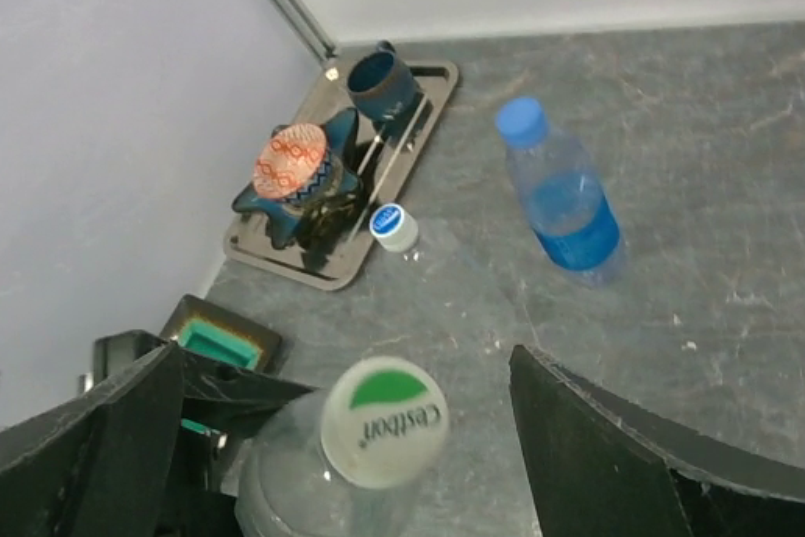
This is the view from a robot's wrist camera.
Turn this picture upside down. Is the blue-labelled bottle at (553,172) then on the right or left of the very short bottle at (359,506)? left
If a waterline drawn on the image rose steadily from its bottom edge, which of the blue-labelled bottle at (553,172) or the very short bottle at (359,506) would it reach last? the blue-labelled bottle
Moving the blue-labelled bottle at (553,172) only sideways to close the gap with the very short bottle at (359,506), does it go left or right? left
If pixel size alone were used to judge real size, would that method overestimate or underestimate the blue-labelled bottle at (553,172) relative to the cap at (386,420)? underestimate
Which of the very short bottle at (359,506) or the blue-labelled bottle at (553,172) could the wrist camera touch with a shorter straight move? the very short bottle
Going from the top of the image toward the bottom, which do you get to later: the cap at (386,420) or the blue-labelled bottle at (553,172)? the cap
